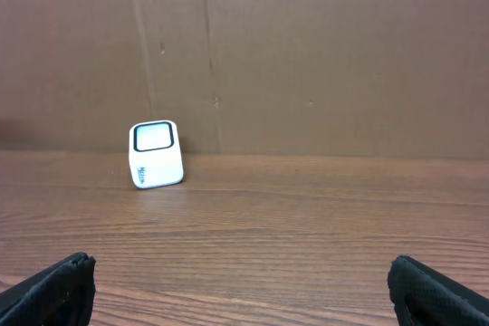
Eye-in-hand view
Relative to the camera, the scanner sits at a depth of 52.0 centimetres.
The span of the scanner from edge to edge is 9.1 centimetres.
